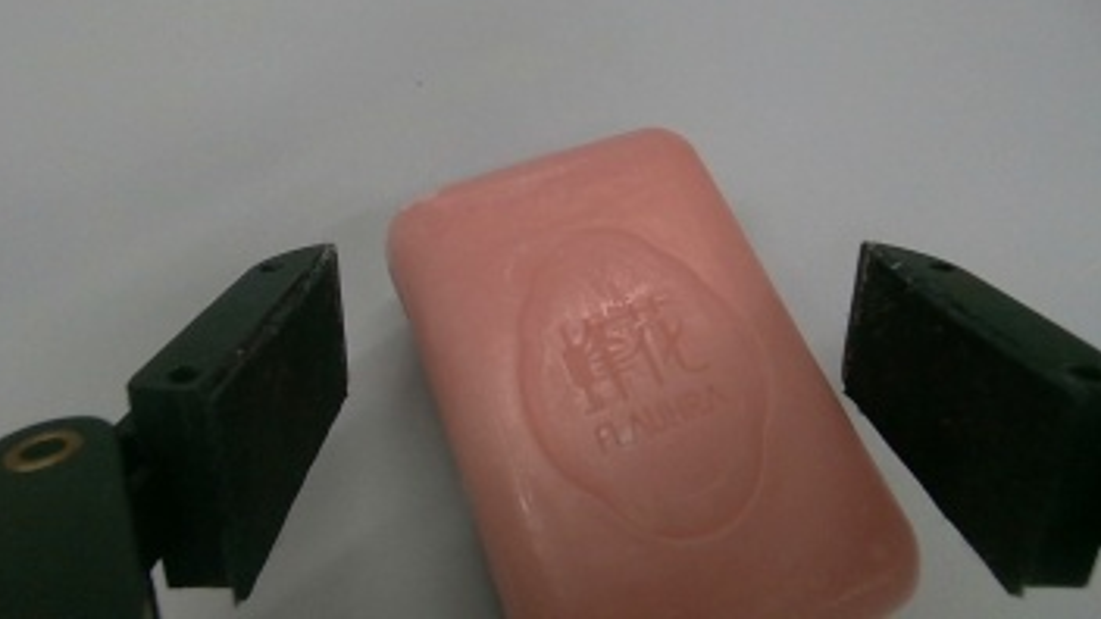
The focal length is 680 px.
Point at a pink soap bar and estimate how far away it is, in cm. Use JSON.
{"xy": [680, 495], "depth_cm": 8.4}
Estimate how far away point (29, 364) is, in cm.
11.7
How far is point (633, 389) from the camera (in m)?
0.089
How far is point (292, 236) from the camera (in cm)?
12.9
